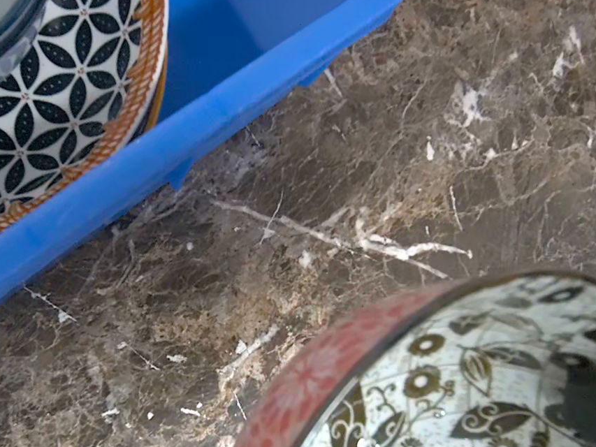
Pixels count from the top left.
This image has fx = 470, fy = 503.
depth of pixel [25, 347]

20.3 centimetres

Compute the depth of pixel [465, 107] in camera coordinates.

34.9 centimetres

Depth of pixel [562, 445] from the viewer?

13.2 centimetres

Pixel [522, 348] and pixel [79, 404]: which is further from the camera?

pixel [79, 404]

